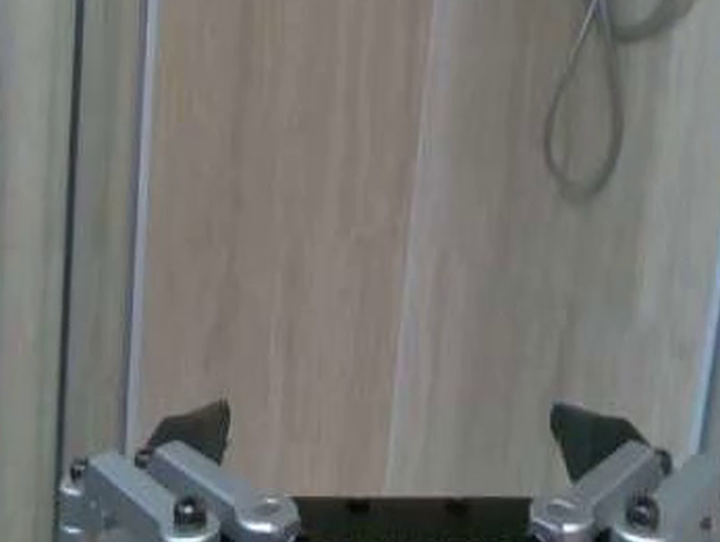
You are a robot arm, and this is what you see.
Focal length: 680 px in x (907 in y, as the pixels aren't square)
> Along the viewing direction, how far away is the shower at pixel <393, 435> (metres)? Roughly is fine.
~1.50 m
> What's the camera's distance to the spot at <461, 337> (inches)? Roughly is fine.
~53 in
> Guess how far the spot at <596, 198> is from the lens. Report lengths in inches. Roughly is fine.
~44 in
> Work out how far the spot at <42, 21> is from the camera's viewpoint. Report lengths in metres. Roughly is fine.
~0.91 m
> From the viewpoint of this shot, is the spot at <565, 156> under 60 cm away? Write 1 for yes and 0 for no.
0
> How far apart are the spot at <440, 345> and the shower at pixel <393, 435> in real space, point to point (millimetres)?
~212 mm
